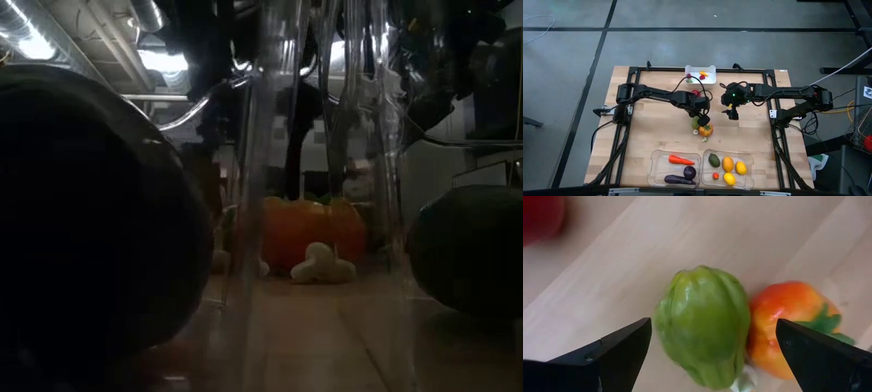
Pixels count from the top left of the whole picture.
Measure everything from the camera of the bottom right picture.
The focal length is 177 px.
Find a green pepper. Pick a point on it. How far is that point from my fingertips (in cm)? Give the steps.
Where the fingertips would meet: pixel (715, 326), depth ≈ 11.0 cm
Green pepper: pixel (703, 332), depth ≈ 11.0 cm
Forward = object depth − fingertip depth = 11.0 − 11.0 = 0.0 cm
Right of the fingertips ≈ -0.7 cm
Down from the fingertips ≈ 0.4 cm
Total distance = √(forward² + right² + down²) = √(0.0² + (-0.7)² + 0.4²) = 0.8 cm
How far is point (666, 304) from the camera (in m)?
0.116
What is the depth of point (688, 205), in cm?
15.3
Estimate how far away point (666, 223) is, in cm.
15.1
